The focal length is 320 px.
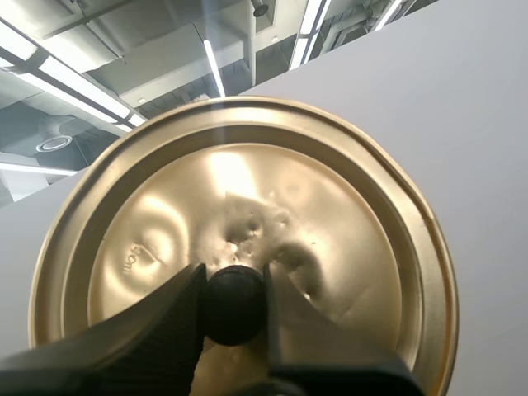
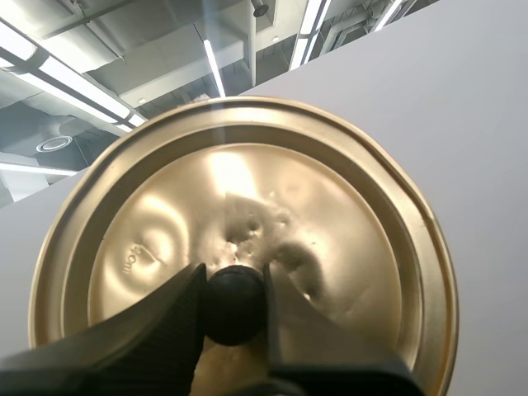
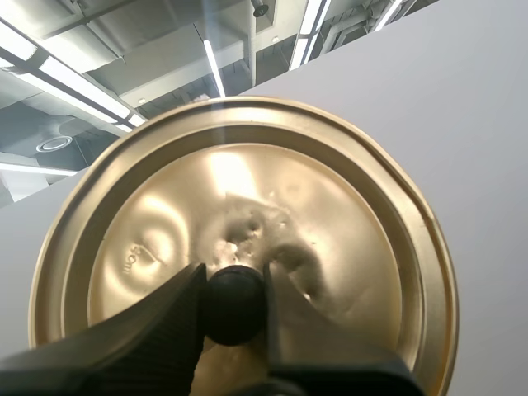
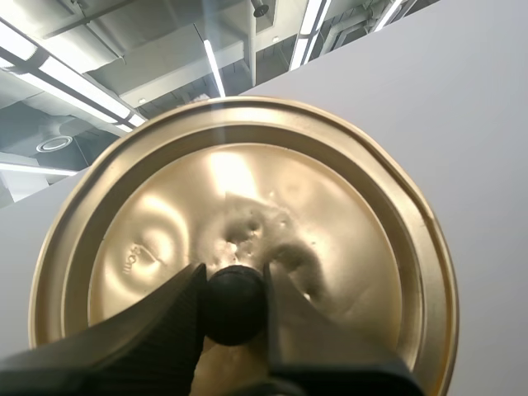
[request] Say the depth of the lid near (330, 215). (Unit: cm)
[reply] 13.7
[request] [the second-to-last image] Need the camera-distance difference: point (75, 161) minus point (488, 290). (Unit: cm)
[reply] 237.7
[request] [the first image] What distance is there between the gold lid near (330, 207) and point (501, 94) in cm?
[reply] 25.0
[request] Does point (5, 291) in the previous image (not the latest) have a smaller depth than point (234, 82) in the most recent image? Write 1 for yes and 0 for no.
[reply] 1
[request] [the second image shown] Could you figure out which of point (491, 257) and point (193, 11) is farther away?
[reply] point (193, 11)
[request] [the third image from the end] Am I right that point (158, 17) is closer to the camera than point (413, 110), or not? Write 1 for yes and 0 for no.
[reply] 0
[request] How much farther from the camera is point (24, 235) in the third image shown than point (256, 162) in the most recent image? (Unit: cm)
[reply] 10.7
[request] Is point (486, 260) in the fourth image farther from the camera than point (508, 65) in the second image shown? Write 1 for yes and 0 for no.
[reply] 0
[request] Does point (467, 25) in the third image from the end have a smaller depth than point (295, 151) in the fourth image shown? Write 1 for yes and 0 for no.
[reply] 0
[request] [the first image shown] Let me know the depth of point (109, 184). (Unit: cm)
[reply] 13.8
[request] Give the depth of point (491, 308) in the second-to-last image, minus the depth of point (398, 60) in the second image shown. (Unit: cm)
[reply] -5.3
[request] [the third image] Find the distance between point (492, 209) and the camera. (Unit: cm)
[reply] 26.3
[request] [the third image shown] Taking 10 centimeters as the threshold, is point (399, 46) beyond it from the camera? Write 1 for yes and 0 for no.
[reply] 1
